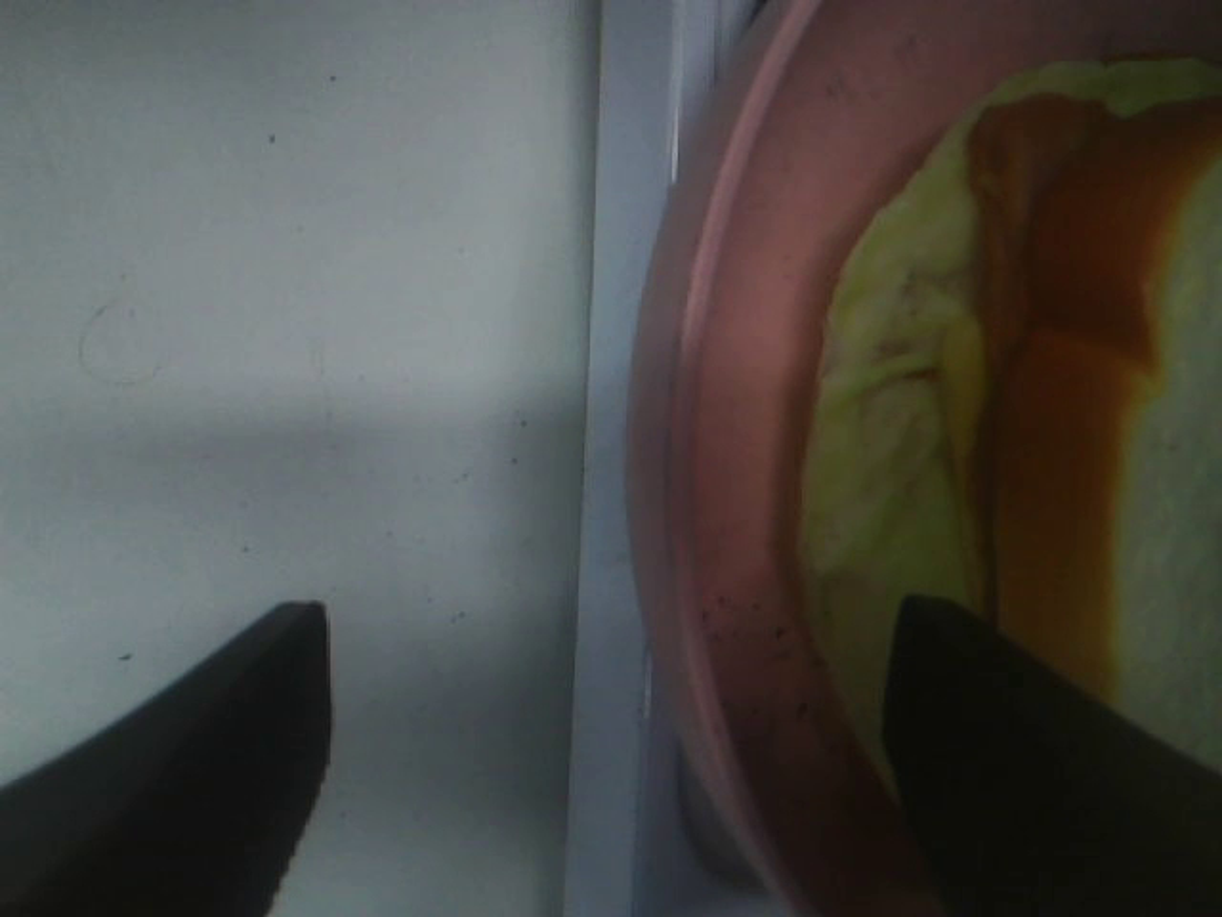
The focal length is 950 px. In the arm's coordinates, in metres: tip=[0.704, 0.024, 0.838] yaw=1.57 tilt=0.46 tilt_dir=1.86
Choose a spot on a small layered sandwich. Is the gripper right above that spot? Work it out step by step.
Small layered sandwich: pixel (1011, 383)
Going straight down, the gripper lands at: (417, 480)
Offset right in the picture ≈ 0.076 m
Offset up in the picture ≈ 0.030 m
Picture right, in the arm's axes = (cos(yaw), sin(yaw)) = (cos(1.57), sin(1.57)) = (0.001, 1.000)
Picture up, in the arm's axes = (-sin(yaw), cos(yaw)) = (-1.000, 0.001)
Move = offset right × picture right + offset up × picture up = 0.076 × (0.001, 1.000) + 0.030 × (-1.000, 0.001) = (-0.030, 0.076) m
Target = tip + move = (0.704, 0.024) + (-0.030, 0.076) = (0.674, 0.100) m
Length of the move = √((-0.030)² + 0.076²) = 0.082 m
Lined up (within 0.02 m)? 0.082 ≥ 0.02, so no
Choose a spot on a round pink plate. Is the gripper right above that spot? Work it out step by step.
Round pink plate: pixel (736, 478)
Going straight down, the gripper lands at: (417, 480)
Offset right in the picture ≈ 0.033 m
Offset up in the picture ≈ 0.015 m
Picture right, in the arm's axes = (cos(yaw), sin(yaw)) = (cos(1.57), sin(1.57)) = (0.001, 1.000)
Picture up, in the arm's axes = (-sin(yaw), cos(yaw)) = (-1.000, 0.001)
Move = offset right × picture right + offset up × picture up = 0.033 × (0.001, 1.000) + 0.015 × (-1.000, 0.001) = (-0.015, 0.033) m
Target = tip + move = (0.704, 0.024) + (-0.015, 0.033) = (0.689, 0.057) m
Length of the move = √((-0.015)² + 0.033²) = 0.036 m
Lined up (within 0.02 m)? 0.036 ≥ 0.02, so no
